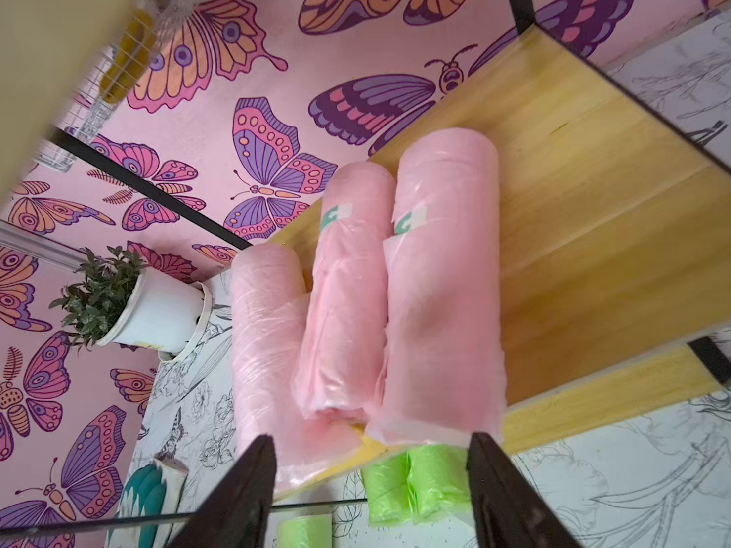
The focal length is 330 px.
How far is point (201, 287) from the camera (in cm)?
73.2
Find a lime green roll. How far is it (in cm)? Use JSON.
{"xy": [439, 462], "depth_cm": 26.2}
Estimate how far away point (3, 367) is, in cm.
59.6
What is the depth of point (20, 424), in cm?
59.3
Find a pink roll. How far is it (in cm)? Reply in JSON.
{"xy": [446, 379], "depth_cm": 12.4}
